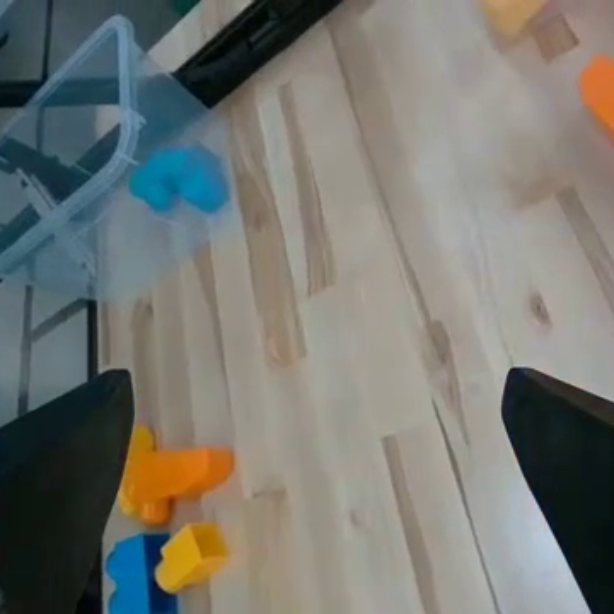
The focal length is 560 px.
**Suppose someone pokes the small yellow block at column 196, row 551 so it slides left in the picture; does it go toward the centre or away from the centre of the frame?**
away from the centre

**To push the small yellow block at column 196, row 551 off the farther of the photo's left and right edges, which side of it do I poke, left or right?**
left

